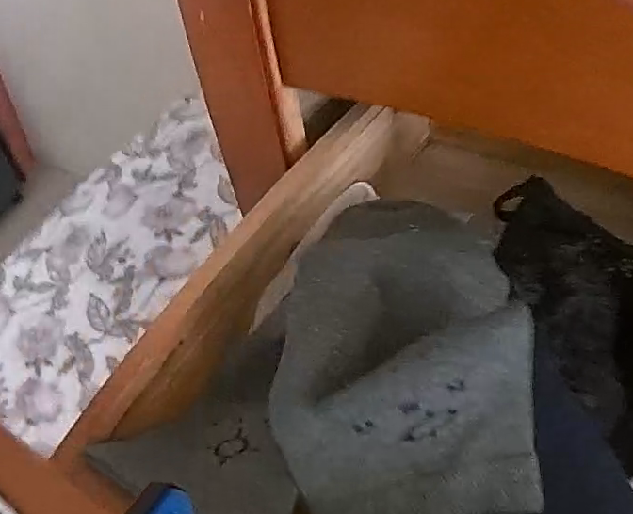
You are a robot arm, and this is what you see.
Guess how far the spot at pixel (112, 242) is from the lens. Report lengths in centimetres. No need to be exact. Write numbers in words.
sixty-three centimetres

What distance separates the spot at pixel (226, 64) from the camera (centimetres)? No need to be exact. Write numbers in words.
twenty-six centimetres

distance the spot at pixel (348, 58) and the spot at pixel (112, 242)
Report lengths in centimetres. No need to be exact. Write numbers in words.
forty-eight centimetres

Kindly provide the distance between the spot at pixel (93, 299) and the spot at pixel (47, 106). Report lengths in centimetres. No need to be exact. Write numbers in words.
one hundred one centimetres

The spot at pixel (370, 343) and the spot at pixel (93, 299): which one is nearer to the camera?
the spot at pixel (370, 343)

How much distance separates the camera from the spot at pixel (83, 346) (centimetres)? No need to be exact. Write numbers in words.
fifty-four centimetres

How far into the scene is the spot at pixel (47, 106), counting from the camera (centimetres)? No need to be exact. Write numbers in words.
one hundred thirty-six centimetres

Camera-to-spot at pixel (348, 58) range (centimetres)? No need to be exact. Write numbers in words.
twenty-three centimetres

